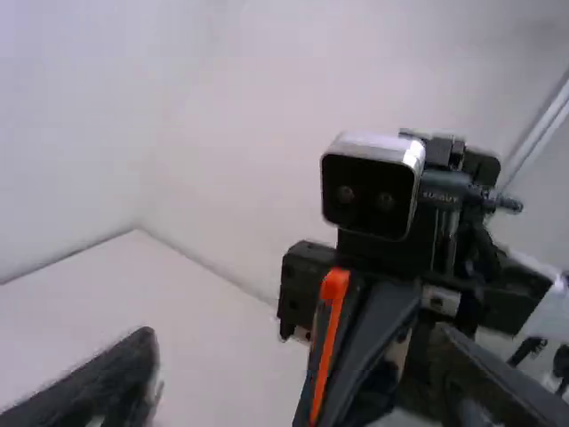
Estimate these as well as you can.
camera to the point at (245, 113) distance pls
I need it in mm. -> about 907 mm
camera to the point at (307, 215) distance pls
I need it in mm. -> about 934 mm
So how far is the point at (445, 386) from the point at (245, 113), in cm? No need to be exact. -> about 89 cm
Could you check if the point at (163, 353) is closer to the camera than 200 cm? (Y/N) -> Y
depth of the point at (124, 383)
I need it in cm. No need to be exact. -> about 8 cm
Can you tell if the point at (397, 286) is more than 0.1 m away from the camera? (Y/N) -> Y
